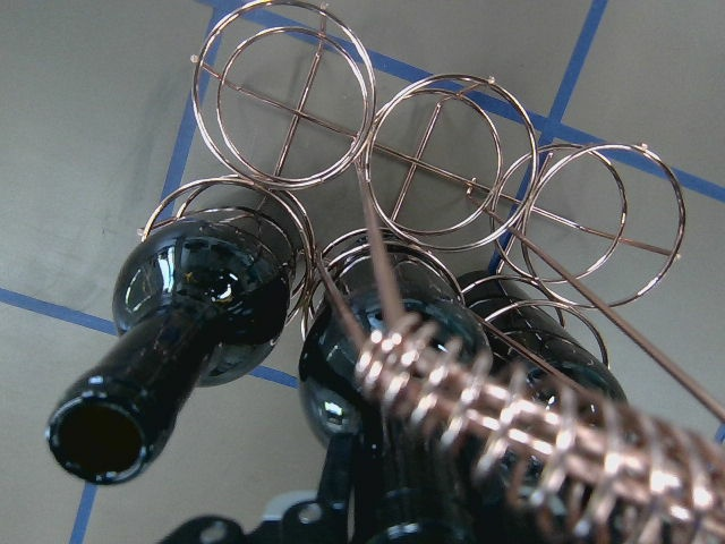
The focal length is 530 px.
Distance between the point at column 393, row 362 and the point at column 64, row 71 please
Answer in inches. Number only.
=> 12.6
What's the camera depth reading for the point at column 393, row 362, in inches? Number only.
=> 6.3
Estimate how far from the lens the point at column 44, row 291 is. Answer in inches. Number only.
=> 14.9
What distance is there between the point at column 449, row 135 and the point at column 111, row 413, in inches? Number only.
=> 11.8
what is distance of the point at column 122, row 24 to the camera
Answer in inches. Number only.
=> 13.4
How far is the point at column 44, row 291 away from the point at column 122, row 24, in inches? Number only.
=> 7.6
